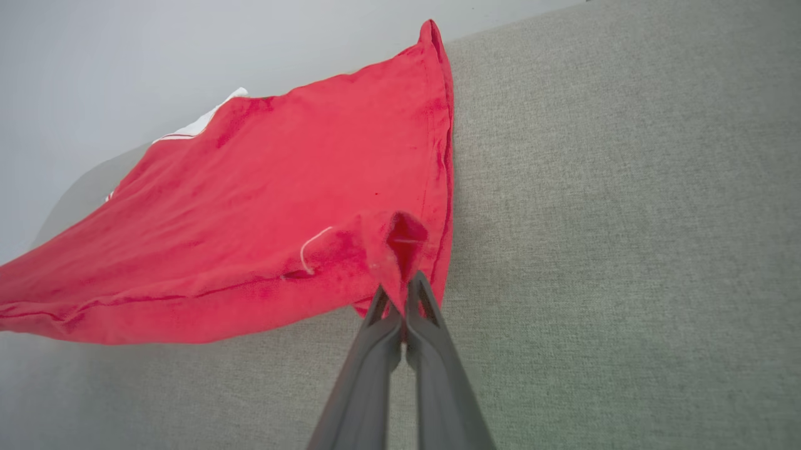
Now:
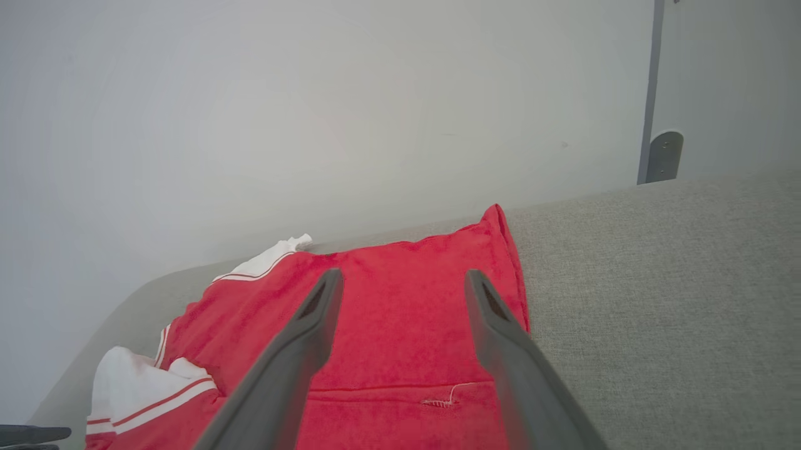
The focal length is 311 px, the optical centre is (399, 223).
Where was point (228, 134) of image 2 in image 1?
out of view
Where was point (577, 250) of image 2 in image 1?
[506, 60]
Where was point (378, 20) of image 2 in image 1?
out of view
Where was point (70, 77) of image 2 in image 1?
out of view
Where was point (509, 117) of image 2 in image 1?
out of view
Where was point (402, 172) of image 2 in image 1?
[344, 21]
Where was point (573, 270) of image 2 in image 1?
[500, 76]
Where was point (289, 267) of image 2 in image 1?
[226, 115]
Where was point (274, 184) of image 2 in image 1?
[202, 46]
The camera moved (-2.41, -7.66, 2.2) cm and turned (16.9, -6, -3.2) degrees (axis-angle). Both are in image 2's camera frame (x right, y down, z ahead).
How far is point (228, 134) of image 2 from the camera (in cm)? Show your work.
In image 1: out of view, so can't triangulate
Estimated depth ≈ 54.0 cm
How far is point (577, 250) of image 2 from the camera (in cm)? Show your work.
In image 1: (506, 60)
Lens distortion: small
Corrected for the turn = (506, 60) rotated by (-16.9, 6, 3.2) degrees = (537, 166)
Disparity in y = 166 − 250 = -84 px
Pixels from centre = 166 − 223 = -57 px
Depth = (focal length × move down − pixels from centre × move ahead) / disparity = (311 × (-7.66) − (-57) × 2.2) / (-84) = (-2382.26 − (-125.4)) / (-84) = -2256.86 / (-84) = 26.9 cm
